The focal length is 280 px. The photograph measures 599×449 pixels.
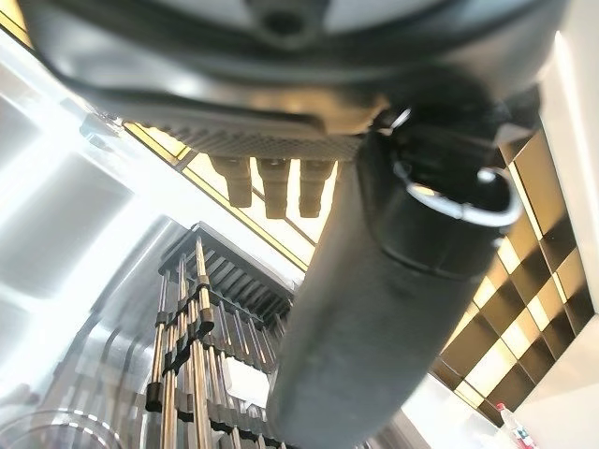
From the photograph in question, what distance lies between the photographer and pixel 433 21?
0.04m

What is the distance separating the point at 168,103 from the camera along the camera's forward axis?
0.06 metres

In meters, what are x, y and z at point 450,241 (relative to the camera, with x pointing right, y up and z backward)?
(0.023, -0.001, -0.049)

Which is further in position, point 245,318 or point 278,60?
point 245,318

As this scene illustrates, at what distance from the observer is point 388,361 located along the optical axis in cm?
6.5

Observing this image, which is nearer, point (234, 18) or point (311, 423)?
point (234, 18)

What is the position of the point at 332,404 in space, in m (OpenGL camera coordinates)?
(0.005, -0.046, -0.080)

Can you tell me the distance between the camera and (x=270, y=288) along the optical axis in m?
0.46

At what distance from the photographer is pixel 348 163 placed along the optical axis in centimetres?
6.6

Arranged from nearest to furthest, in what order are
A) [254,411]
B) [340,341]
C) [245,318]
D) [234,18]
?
[234,18] < [340,341] < [254,411] < [245,318]

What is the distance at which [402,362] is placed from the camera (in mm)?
65

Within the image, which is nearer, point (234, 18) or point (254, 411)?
point (234, 18)

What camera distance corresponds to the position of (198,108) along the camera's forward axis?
6.2cm

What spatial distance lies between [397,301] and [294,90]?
0.04 metres

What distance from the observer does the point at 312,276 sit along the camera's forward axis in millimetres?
69

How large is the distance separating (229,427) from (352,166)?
26.8 cm

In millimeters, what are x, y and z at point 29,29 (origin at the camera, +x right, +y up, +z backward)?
(-46, 34, -45)

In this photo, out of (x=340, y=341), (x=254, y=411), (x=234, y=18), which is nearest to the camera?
(x=234, y=18)

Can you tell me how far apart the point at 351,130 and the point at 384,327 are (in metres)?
0.04

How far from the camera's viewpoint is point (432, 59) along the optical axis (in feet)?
0.16

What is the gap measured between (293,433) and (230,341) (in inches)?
11.27
